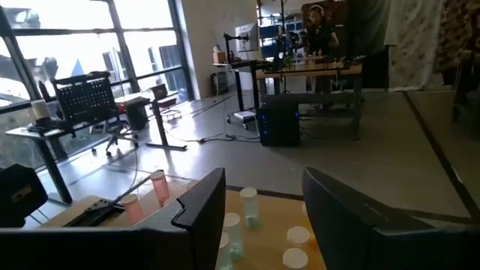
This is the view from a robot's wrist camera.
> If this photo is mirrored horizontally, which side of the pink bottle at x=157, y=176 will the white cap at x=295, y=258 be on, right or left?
Left.
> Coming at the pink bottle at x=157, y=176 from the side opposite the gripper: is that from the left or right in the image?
Left.
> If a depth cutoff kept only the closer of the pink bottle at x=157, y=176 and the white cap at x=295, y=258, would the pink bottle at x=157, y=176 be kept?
No.
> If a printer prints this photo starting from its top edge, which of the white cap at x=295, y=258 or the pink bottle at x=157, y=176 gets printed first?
The pink bottle.
